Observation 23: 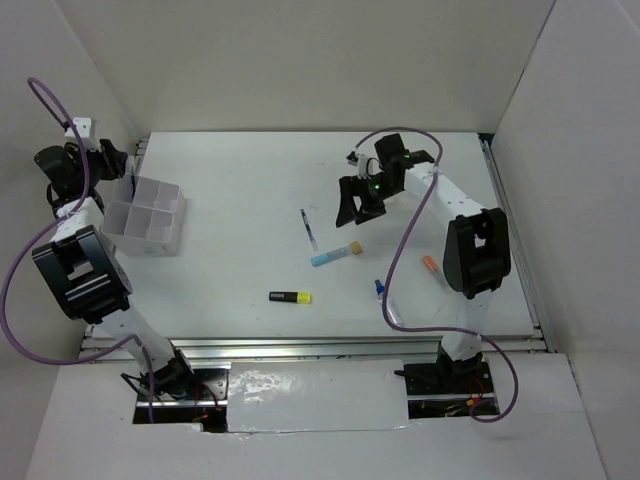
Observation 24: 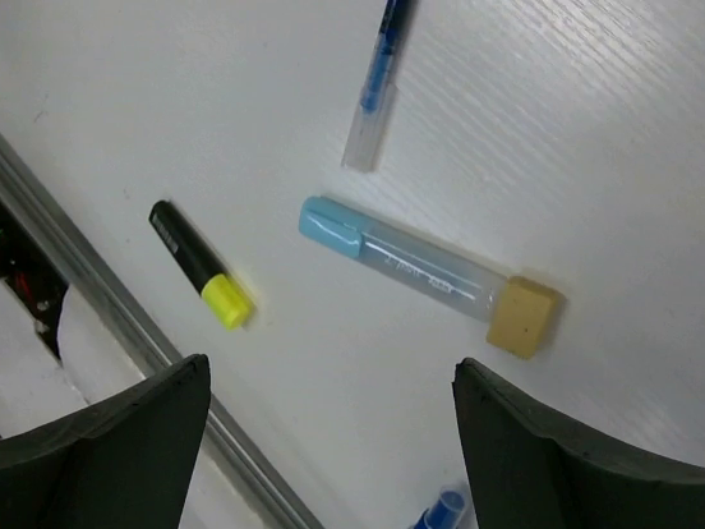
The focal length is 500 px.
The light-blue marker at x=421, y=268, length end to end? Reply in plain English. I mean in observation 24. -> The object referred to as the light-blue marker at x=421, y=268 is roughly 0.115 meters long.
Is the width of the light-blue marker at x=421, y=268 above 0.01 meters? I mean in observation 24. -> Yes.
